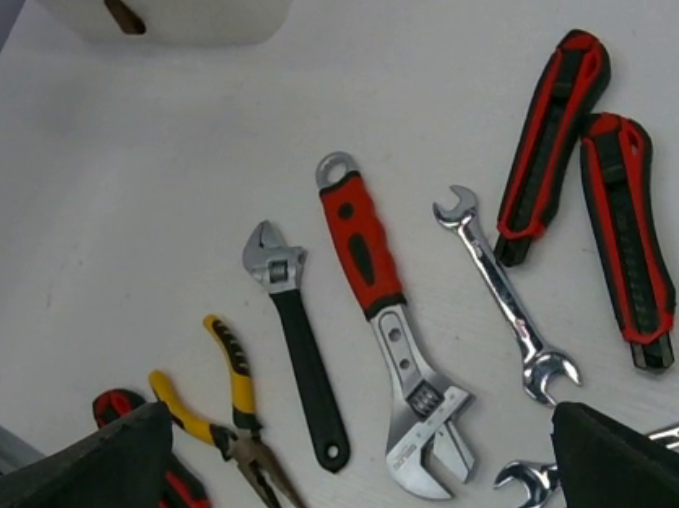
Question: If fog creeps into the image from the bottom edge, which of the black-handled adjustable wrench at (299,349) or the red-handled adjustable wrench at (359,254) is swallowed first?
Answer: the black-handled adjustable wrench

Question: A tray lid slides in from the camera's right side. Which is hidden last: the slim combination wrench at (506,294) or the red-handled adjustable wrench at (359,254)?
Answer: the red-handled adjustable wrench

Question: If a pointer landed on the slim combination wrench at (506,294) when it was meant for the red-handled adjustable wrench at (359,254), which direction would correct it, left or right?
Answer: left

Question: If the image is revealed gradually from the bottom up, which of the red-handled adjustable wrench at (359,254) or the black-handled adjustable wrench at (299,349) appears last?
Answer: the red-handled adjustable wrench

